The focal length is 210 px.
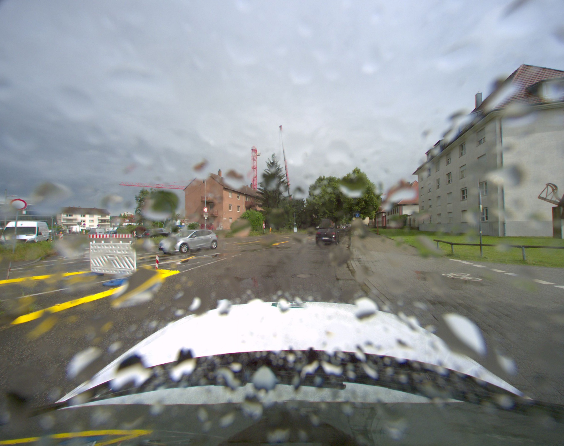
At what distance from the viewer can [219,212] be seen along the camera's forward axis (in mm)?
41892

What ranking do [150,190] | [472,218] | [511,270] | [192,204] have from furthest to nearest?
[150,190]
[192,204]
[472,218]
[511,270]

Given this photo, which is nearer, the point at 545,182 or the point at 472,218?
the point at 545,182

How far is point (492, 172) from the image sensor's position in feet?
67.1

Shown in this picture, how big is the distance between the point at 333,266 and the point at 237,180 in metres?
50.6

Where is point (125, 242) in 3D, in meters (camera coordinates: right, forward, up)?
(-5.18, 6.81, -0.67)

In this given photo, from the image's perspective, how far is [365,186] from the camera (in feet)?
109

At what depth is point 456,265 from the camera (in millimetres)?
7769

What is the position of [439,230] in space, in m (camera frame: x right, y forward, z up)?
(24.05, 33.05, -1.27)

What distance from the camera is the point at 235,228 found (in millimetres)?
39752

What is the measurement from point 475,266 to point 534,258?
3474mm

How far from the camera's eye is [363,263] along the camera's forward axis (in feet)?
28.9

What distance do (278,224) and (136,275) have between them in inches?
1681

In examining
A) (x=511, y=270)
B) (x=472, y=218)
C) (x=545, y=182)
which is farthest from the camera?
(x=472, y=218)

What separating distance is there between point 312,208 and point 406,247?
43.4m

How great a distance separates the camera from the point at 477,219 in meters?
23.0

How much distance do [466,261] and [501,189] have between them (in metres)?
17.5

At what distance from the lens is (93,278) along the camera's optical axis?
6664mm

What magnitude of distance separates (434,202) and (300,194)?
43.0 meters

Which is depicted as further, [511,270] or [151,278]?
[511,270]

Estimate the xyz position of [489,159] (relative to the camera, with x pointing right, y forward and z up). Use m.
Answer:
(20.17, 20.92, 6.12)

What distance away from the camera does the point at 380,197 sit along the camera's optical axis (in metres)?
34.5

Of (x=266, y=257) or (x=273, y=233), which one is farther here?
(x=273, y=233)
